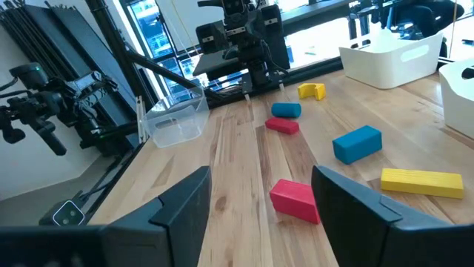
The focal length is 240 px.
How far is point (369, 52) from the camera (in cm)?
49.2
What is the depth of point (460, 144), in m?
0.307
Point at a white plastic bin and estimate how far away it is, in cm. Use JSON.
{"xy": [390, 62], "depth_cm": 47.0}
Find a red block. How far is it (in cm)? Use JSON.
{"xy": [292, 196], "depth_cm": 28.0}
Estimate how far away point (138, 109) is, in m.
0.719
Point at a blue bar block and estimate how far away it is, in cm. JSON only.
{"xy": [359, 144], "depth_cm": 33.2}
